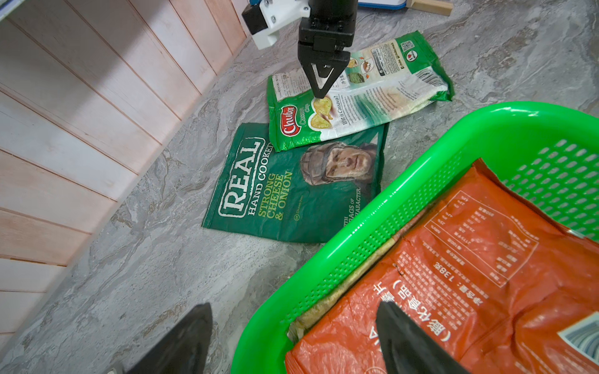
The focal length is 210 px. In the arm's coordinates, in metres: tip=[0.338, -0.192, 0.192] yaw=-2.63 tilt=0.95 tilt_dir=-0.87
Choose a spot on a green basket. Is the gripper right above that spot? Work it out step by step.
Green basket: at (535, 142)
Spot straight below the gripper: (326, 304)
Offset right in the picture ≈ 0.210 m
Offset up in the picture ≈ 0.130 m
Picture right, in the arm's axes = (cos(yaw), sin(yaw)) = (cos(-2.63), sin(-2.63)) = (-0.872, -0.490)
Picture up, in the arm's axes = (-sin(yaw), cos(yaw)) = (0.490, -0.872)
Move = offset right × picture right + offset up × picture up = 0.210 × (-0.872, -0.490) + 0.130 × (0.490, -0.872) = (-0.119, -0.216) m
Goal = tip + move = (0.338, -0.192) + (-0.119, -0.216) = (0.219, -0.408) m
Length of the move = √((-0.119)² + (-0.216)²) = 0.247 m
Lined up (within 0.02 m)? 0.247 ≥ 0.02, so no
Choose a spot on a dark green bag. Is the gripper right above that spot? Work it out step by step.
Dark green bag: at (292, 195)
Spot straight below the gripper: (326, 304)
Offset right in the picture ≈ -0.045 m
Offset up in the picture ≈ 0.132 m
Picture right, in the arm's axes = (cos(yaw), sin(yaw)) = (cos(-2.63), sin(-2.63)) = (-0.872, -0.490)
Picture up, in the arm's axes = (-sin(yaw), cos(yaw)) = (0.490, -0.872)
Move = offset right × picture right + offset up × picture up = -0.045 × (-0.872, -0.490) + 0.132 × (0.490, -0.872) = (0.104, -0.093) m
Goal = tip + move = (0.338, -0.192) + (0.104, -0.093) = (0.442, -0.285) m
Length of the move = √(0.104² + (-0.093)²) = 0.140 m
Lined up (within 0.02 m)? 0.140 ≥ 0.02, so no
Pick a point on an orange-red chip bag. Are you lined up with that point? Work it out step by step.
Orange-red chip bag: at (489, 274)
Spot straight below the gripper: (326, 304)
Offset right in the picture ≈ 0.147 m
Offset up in the picture ≈ 0.022 m
Picture right, in the arm's axes = (cos(yaw), sin(yaw)) = (cos(-2.63), sin(-2.63)) = (-0.872, -0.490)
Picture up, in the arm's axes = (-sin(yaw), cos(yaw)) = (0.490, -0.872)
Move = offset right × picture right + offset up × picture up = 0.147 × (-0.872, -0.490) + 0.022 × (0.490, -0.872) = (-0.117, -0.091) m
Goal = tip + move = (0.338, -0.192) + (-0.117, -0.091) = (0.221, -0.283) m
Length of the move = √((-0.117)² + (-0.091)²) = 0.148 m
Lined up (within 0.02 m)? 0.148 ≥ 0.02, so no
